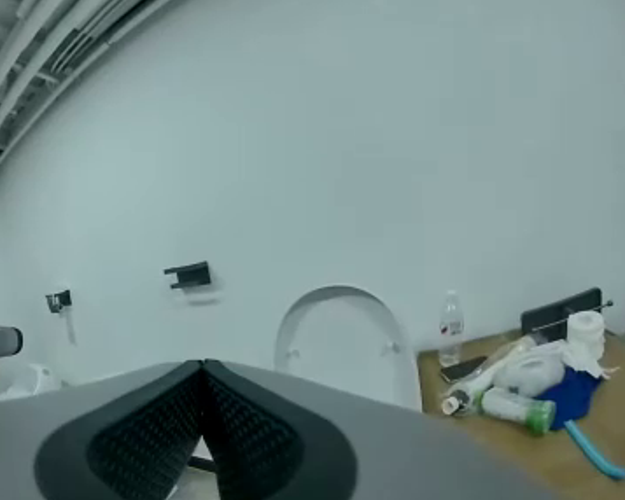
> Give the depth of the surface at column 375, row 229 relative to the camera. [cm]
90 centimetres.
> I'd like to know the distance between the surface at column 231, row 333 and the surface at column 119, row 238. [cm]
76 centimetres.
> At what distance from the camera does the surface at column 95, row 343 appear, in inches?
46 inches.
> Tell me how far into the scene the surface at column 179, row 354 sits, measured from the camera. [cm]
107 centimetres.
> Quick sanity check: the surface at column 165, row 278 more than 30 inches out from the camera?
Yes.
